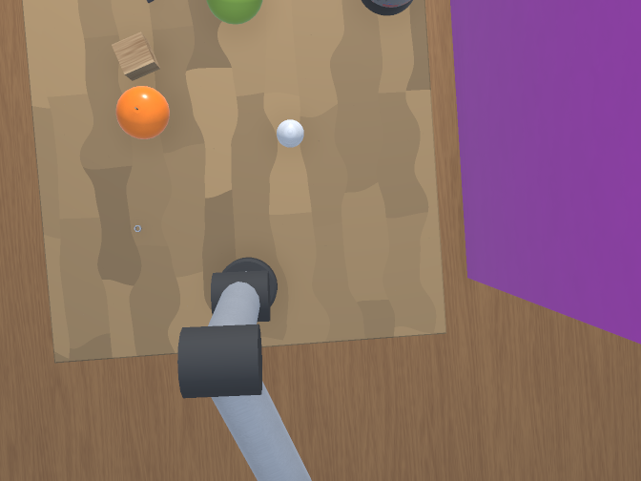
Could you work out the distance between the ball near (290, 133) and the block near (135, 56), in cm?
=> around 24.1 centimetres
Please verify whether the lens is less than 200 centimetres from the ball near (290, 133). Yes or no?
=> yes
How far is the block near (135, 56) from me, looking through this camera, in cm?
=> around 92.9 centimetres
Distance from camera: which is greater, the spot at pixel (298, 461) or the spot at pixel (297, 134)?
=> the spot at pixel (297, 134)
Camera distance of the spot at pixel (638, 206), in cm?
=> around 88.0 centimetres
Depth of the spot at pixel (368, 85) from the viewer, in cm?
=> around 98.8 centimetres
